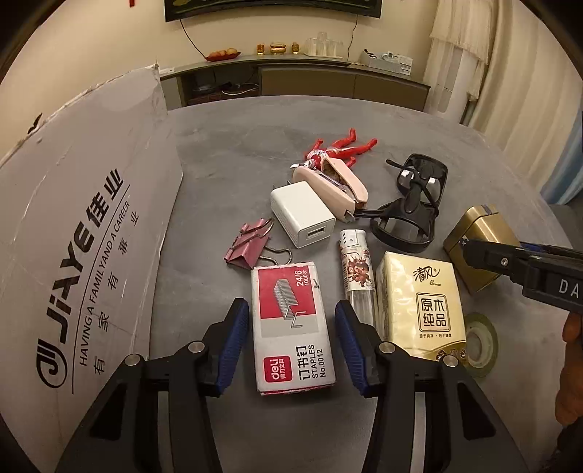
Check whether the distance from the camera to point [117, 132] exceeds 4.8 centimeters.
Yes
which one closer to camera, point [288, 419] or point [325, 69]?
point [288, 419]
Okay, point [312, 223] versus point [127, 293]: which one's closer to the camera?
point [127, 293]
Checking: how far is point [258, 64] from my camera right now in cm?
96.6
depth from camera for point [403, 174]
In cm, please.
19.7
